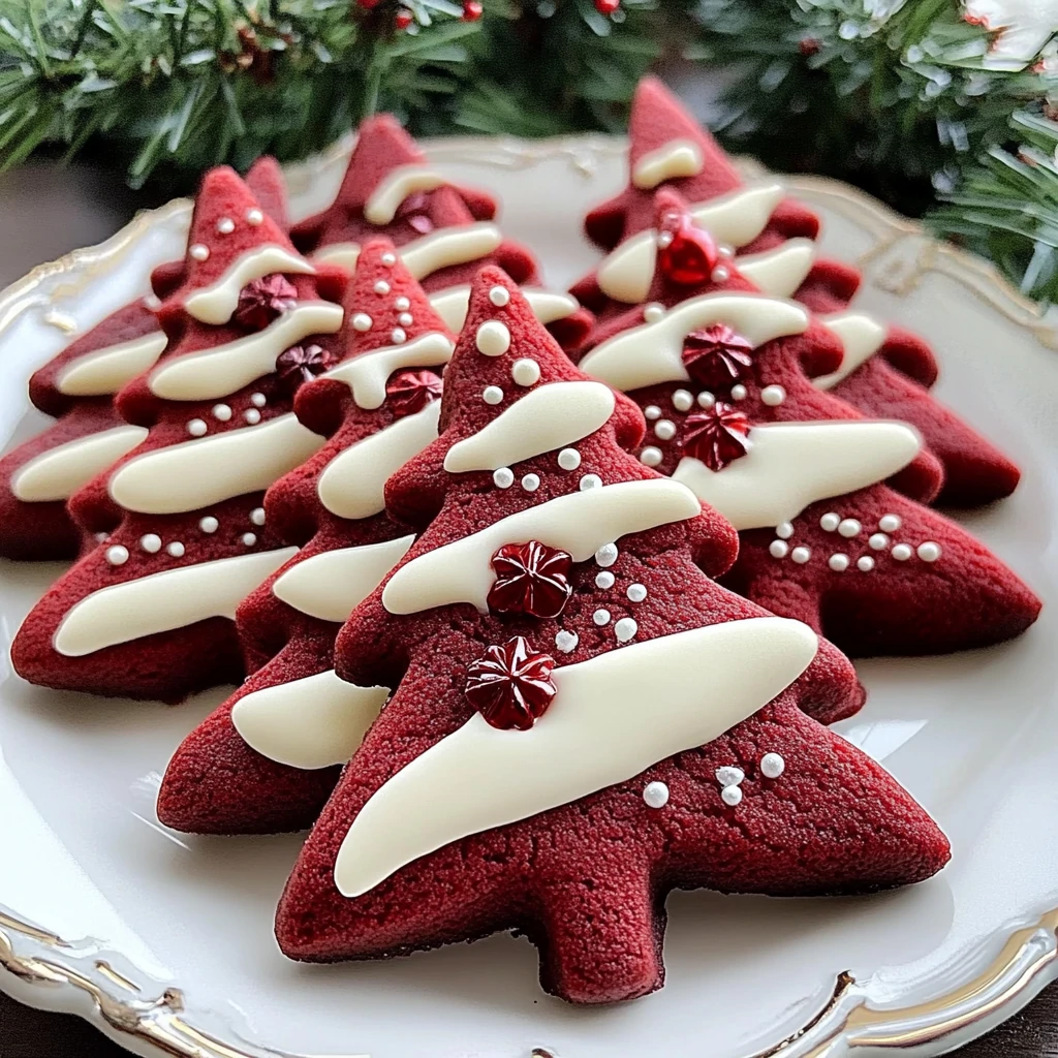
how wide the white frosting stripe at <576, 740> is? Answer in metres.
0.014 metres.
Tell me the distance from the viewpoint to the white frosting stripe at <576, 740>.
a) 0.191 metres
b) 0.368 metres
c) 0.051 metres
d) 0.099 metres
a
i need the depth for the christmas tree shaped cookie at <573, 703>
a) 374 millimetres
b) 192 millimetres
b
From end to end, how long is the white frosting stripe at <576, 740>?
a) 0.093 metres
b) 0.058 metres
b
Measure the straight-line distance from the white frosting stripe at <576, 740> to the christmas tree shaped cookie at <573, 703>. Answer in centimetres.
0.4 centimetres.
